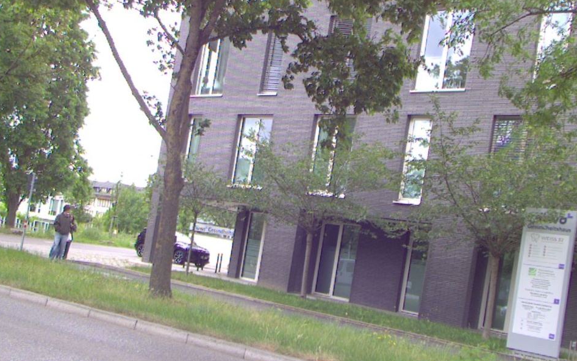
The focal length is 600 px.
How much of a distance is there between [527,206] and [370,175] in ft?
14.0

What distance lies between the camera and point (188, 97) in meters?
12.1

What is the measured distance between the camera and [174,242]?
11756 mm

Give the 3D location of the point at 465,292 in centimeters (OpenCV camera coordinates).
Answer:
(513, 315, 1753)

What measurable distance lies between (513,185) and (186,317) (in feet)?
28.4

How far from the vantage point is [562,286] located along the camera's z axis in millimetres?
12416

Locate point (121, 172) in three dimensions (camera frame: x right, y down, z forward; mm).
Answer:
(-11567, -514, 41431)

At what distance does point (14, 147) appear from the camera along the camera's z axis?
3261cm

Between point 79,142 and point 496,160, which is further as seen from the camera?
point 79,142

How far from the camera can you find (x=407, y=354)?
8437mm

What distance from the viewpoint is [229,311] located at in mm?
11508

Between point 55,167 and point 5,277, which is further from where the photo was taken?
point 55,167

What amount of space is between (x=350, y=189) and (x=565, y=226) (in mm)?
6069

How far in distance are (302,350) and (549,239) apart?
718 cm

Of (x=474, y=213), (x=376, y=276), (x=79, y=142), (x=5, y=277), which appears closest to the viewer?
(x=5, y=277)

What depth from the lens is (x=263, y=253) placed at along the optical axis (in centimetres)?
2385

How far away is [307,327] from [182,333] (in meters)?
3.06

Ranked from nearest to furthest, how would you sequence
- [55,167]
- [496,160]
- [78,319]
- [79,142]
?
[78,319] < [496,160] < [55,167] < [79,142]

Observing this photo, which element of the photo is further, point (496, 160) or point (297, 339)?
point (496, 160)

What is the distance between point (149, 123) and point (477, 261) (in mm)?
11068

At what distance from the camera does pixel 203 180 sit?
1931 cm

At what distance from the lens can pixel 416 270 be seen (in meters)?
20.4

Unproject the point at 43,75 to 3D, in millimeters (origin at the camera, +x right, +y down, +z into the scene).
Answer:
(-6469, -2643, 15974)
